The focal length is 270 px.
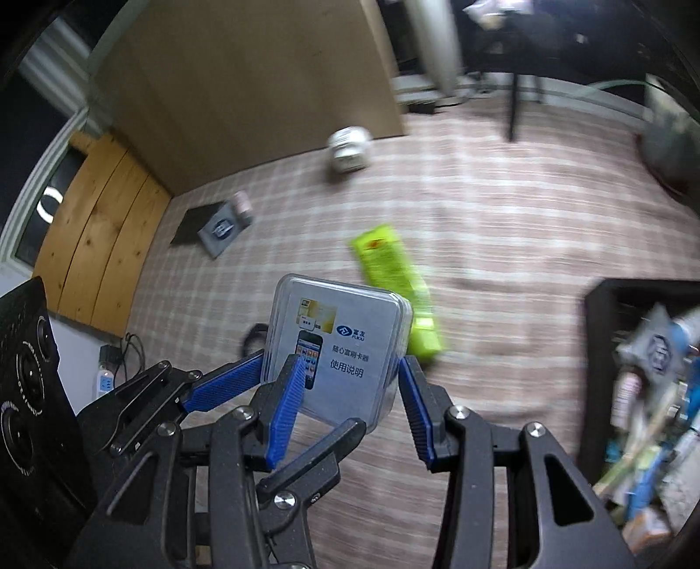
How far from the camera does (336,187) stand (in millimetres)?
336

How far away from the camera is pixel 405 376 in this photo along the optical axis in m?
0.11

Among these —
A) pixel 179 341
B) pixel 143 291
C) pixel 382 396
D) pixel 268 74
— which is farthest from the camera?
pixel 143 291

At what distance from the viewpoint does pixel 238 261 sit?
351 mm

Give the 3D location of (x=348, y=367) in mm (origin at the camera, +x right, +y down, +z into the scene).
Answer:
(-2, 39, 131)

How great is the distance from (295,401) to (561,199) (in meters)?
0.32

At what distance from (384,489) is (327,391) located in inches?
5.72

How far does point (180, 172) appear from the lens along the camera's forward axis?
1.491 ft

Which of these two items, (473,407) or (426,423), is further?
(473,407)

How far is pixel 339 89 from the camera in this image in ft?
0.93

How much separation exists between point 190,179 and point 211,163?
0.291 feet

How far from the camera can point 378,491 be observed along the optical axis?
0.632ft

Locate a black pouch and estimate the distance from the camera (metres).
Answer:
[191,225], 0.431 metres

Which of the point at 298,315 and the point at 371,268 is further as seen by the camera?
the point at 371,268

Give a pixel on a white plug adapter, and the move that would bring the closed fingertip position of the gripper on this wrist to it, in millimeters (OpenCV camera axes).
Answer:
[350, 149], offset (-2, -204, 165)

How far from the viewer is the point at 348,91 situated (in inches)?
11.25

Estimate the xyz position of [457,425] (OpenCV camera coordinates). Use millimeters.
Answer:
(34, 43, 73)

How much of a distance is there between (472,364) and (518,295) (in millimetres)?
77

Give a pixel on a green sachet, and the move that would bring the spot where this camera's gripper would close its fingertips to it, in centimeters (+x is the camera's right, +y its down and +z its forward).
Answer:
[394, 280], offset (3.9, -4.4, 12.0)

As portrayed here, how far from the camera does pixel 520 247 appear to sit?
22.6 centimetres

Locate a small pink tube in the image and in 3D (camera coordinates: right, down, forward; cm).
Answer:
[242, 204], at (-16.7, -13.0, 37.4)
